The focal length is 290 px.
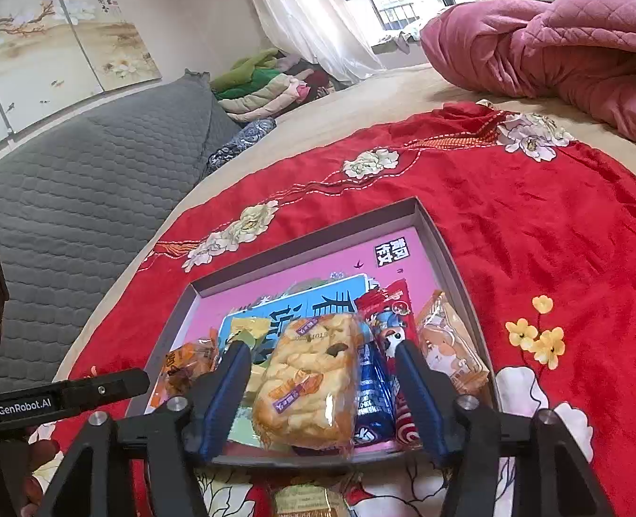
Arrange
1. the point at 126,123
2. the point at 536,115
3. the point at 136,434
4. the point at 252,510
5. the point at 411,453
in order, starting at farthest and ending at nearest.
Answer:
the point at 126,123, the point at 536,115, the point at 252,510, the point at 411,453, the point at 136,434

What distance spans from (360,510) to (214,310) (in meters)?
0.278

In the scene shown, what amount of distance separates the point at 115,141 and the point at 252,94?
1058mm

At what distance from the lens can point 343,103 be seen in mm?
1068

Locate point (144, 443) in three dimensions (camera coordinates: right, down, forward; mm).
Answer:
(-47, 49, 56)

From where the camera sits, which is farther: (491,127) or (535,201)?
(491,127)

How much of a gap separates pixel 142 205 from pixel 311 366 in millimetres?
979

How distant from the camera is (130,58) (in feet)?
3.743

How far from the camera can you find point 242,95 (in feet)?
5.350

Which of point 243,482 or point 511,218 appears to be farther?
point 511,218

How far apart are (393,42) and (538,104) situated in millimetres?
2397

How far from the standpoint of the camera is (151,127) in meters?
1.015

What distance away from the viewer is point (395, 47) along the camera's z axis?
2117 mm

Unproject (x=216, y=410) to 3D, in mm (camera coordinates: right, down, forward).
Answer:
(-31, 45, 75)

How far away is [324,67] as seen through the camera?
2.138 meters

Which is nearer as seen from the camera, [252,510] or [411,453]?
[411,453]

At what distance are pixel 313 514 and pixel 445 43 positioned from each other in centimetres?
82.4

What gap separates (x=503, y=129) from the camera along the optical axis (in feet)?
1.070

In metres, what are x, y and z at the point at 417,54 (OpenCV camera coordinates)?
(0.909, -1.917, 2.088)

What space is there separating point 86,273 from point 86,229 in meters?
0.138

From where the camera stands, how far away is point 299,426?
11.8cm

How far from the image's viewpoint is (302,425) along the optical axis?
0.386ft

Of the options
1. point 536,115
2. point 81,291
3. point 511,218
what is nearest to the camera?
point 511,218
